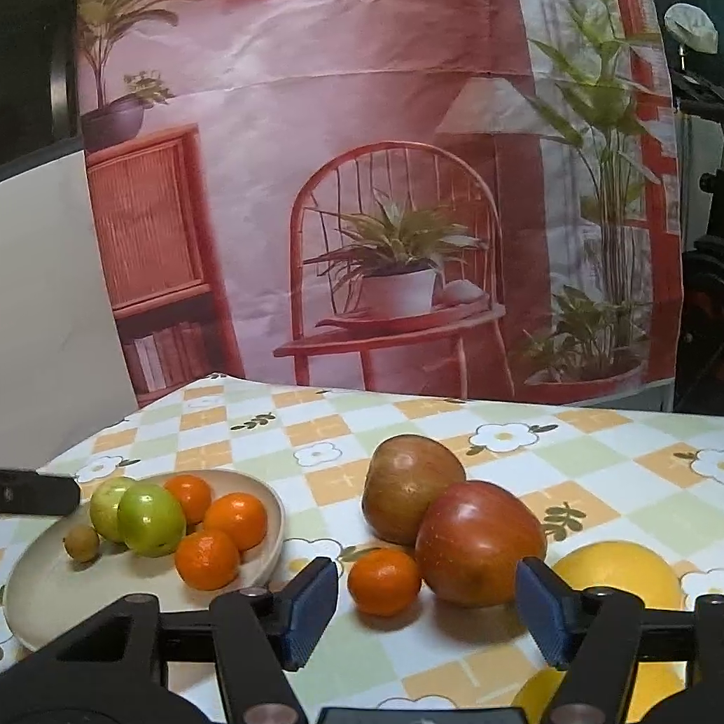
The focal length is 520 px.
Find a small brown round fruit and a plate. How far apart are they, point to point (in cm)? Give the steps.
Small brown round fruit: pixel (412, 471), depth ≈ 28.6 cm
Plate: pixel (50, 594), depth ≈ 26.7 cm
Offset across the image ≈ 25.2 cm
Depth offset = 28.6 - 26.7 = 1.9 cm
Total distance = √(offset across the image² + depth offset²) = √(25.2² + 1.9²) = 25.3 cm
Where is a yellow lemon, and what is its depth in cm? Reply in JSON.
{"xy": [627, 566], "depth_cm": 19.2}
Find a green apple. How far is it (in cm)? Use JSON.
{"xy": [152, 519], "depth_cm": 28.7}
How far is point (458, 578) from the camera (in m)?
0.226
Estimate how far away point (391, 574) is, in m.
0.246
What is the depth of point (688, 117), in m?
1.040
